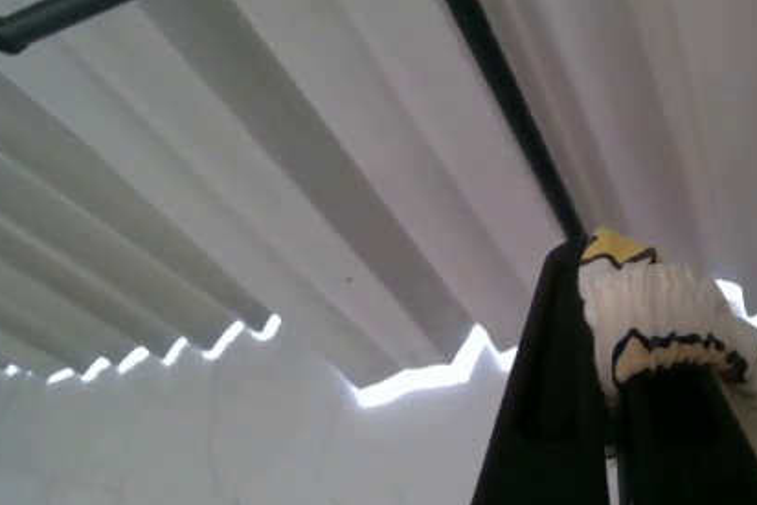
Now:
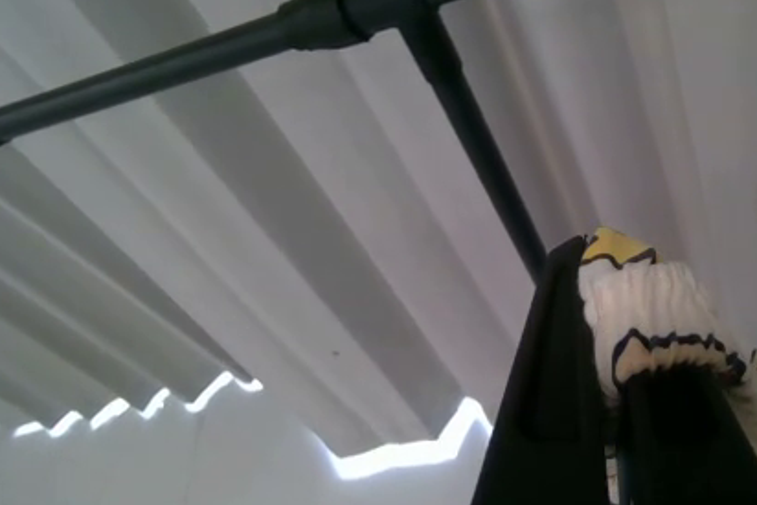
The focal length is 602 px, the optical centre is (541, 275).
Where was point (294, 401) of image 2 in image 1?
[313, 334]
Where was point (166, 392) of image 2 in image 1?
[184, 341]
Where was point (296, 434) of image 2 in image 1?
[315, 371]
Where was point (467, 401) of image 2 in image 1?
[477, 328]
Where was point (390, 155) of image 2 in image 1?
[390, 81]
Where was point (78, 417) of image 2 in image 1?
[106, 363]
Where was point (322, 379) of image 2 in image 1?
[337, 311]
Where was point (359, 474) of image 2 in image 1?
[379, 402]
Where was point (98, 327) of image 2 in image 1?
[116, 276]
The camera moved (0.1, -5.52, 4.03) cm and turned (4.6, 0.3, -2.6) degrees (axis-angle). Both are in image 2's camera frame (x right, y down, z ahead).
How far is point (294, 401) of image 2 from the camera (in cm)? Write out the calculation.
Match in image 1: (313, 334)
Lens distortion: small
With the camera's turn undone = (313, 334) rotated by (-4.6, -0.3, 2.6) degrees = (303, 373)
Parallax in y = 373 - 401 = -28 px
Pixels from centre = 373 - 275 = 98 px
Depth = (focal length · move down - pixels from centre · move ahead) / parallax = (602 · (-5.52) - 98 · 4.03) / (-28) = (-3323.04 - 394.94) / (-28) = -3717.98 / (-28) = 132.8 cm
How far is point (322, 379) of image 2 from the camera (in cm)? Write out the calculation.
Match in image 1: (337, 311)
Lens distortion: small
With the camera's turn undone = (337, 311) rotated by (-4.6, -0.3, 2.6) degrees = (329, 350)
Parallax in y = 350 - 379 = -29 px
Pixels from centre = 350 - 275 = 75 px
Depth = (focal length · move down - pixels from centre · move ahead) / parallax = (602 · (-5.52) - 75 · 4.03) / (-29) = (-3323.04 - 302.25) / (-29) = -3625.29 / (-29) = 125.0 cm
